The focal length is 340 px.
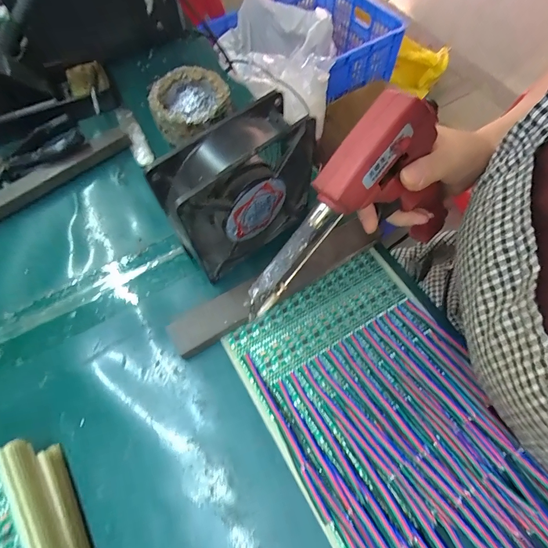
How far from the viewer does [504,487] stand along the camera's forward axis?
231mm

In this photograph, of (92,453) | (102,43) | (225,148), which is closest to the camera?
(225,148)

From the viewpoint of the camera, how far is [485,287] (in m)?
0.205

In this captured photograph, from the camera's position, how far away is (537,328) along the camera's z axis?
16.1cm

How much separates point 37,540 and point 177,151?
0.833 ft

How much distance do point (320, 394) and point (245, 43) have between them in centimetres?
136.9

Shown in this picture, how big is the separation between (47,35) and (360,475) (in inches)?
24.61

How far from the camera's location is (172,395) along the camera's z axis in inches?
10.63

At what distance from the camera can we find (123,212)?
345 mm

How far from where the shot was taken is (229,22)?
117.6cm

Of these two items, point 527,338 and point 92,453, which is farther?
point 92,453

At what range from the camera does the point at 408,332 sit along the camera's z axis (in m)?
0.288

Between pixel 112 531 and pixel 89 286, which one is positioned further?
pixel 89 286

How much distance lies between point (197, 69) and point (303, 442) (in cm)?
39.3

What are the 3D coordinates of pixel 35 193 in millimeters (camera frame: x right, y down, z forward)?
(-246, -83, 346)

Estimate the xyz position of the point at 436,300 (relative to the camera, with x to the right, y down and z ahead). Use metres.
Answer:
(0.173, 0.028, 0.359)

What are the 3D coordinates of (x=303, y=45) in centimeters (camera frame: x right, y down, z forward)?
(8.3, -64.4, 94.8)

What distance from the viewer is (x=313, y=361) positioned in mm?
279

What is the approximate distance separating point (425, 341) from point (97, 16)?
504 millimetres

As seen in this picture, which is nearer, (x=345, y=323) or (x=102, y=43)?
(x=345, y=323)

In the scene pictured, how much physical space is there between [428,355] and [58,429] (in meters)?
0.300

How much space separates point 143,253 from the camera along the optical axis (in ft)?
1.066

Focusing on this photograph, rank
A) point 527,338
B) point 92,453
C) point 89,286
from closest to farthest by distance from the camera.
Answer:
1. point 527,338
2. point 92,453
3. point 89,286
